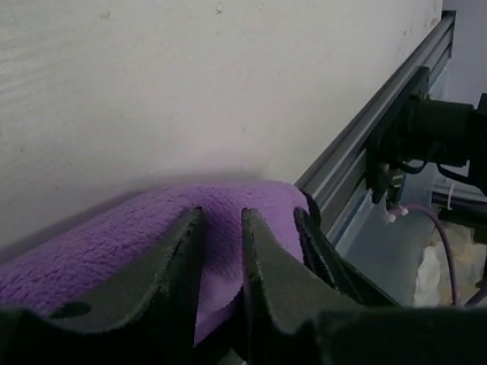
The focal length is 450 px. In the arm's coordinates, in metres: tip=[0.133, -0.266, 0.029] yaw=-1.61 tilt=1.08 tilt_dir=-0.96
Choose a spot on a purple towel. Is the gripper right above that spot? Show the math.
Purple towel: pixel (82, 257)
Where the gripper would land: (187, 203)
Gap right in the image: about -0.045 m
Gap up in the image: about 0.001 m
Image right, in the arm's axes = (cos(yaw), sin(yaw)) = (cos(-1.61), sin(-1.61)) = (-0.039, -0.999)
Image up, in the arm's axes = (-sin(yaw), cos(yaw)) = (0.999, -0.039)
Move = gap right * image right + gap up * image up = -0.045 * (-0.039, -0.999) + 0.001 * (0.999, -0.039) = (0.003, 0.045) m
New position = tip + move = (0.133, -0.266) + (0.003, 0.045) = (0.136, -0.221) m
Distance to move = sqrt(0.003^2 + 0.045^2) = 0.045 m
Lined up (within 0.02 m)? 0.045 >= 0.02, so no
